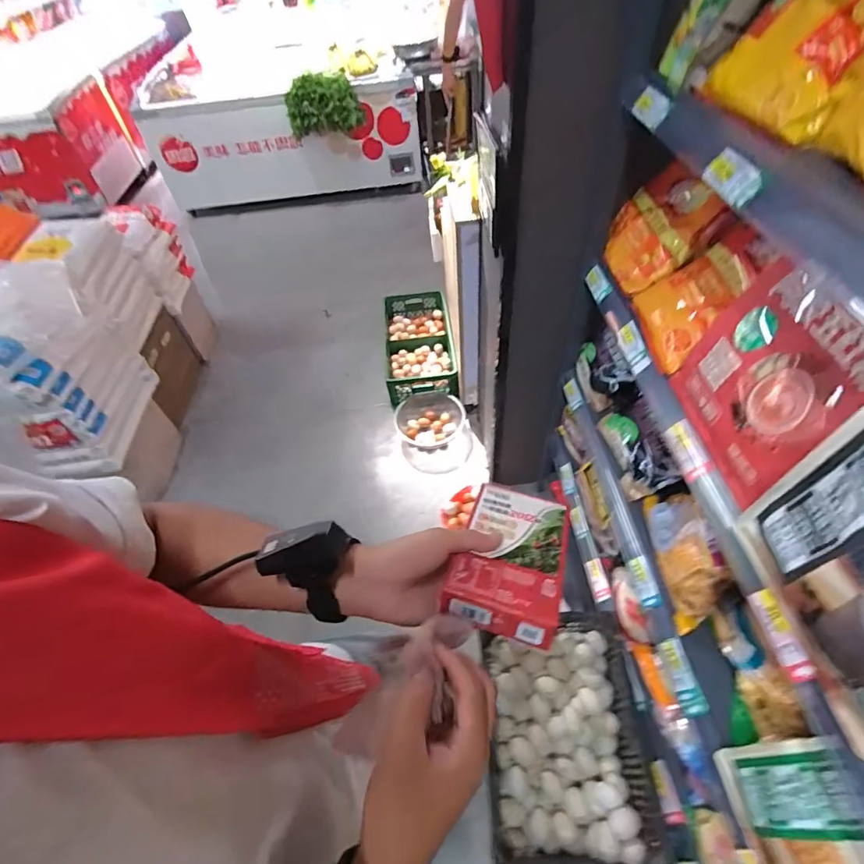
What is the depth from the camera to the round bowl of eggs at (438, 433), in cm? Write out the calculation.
Edges: (433, 391), (433, 474)
Actual size across the line of sight ~ 34.5 cm
Size in the image = 474 - 391 = 83 px
Focal length ~ 450 px
Distance = focal length * actual size / size in the image = 450 * 34.5 / 83 = 187.0 cm
